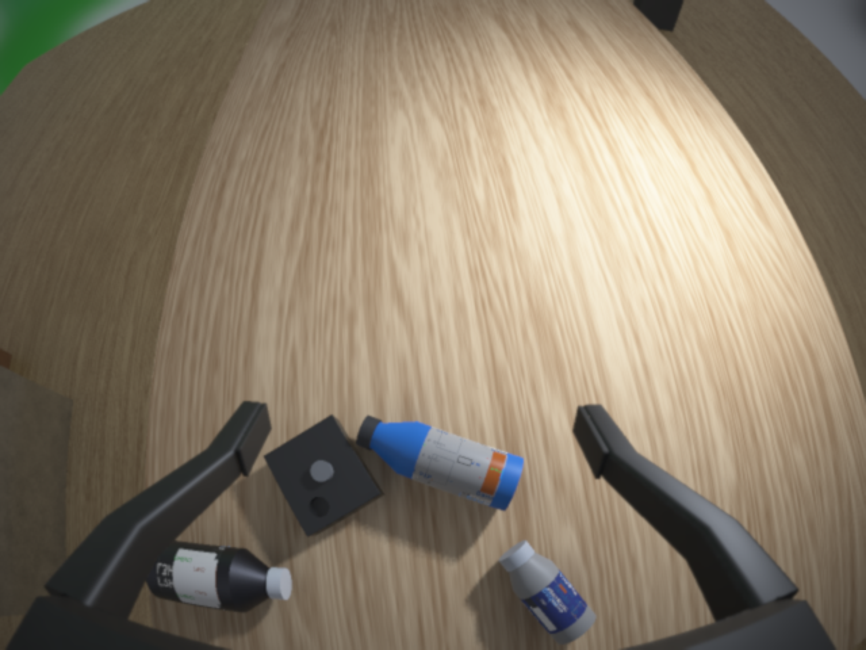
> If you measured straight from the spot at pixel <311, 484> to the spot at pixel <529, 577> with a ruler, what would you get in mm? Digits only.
207
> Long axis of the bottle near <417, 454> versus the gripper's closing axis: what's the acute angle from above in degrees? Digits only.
21
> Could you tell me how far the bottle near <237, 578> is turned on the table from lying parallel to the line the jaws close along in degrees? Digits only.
4
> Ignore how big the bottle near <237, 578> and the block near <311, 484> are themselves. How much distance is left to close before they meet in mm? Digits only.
37
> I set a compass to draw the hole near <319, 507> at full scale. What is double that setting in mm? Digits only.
19
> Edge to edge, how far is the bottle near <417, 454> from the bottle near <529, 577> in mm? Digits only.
34
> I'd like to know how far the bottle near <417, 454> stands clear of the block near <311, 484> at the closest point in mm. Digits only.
5
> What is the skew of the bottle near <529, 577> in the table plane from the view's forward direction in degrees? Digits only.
33
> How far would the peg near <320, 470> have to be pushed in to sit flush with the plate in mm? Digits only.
7
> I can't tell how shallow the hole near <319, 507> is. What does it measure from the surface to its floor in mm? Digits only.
9
